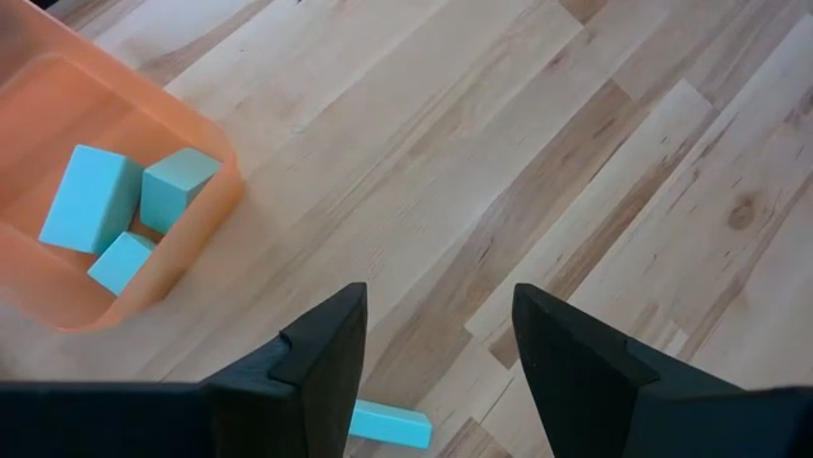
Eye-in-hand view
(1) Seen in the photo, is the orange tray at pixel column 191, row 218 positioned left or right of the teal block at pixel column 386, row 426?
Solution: left
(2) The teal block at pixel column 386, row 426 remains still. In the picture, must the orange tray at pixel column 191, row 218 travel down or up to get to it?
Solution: down
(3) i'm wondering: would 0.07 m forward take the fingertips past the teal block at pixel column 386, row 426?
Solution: no
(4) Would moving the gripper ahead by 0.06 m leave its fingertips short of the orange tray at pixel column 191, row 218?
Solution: yes
